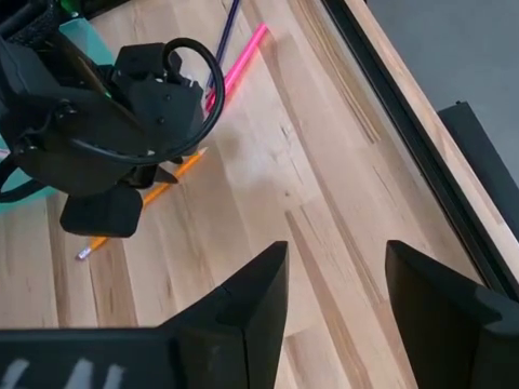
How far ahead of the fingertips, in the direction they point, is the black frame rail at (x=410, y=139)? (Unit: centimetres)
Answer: 26.3
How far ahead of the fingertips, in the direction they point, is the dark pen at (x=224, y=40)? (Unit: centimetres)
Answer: 39.7
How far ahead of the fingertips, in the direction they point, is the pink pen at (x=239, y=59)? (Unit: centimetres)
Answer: 36.7
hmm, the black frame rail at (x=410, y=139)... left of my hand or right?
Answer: right
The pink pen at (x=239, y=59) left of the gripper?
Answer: Yes
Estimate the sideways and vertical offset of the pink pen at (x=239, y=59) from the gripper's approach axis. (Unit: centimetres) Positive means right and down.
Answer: -9.6, -6.0
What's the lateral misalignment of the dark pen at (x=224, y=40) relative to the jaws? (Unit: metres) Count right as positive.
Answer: -0.119
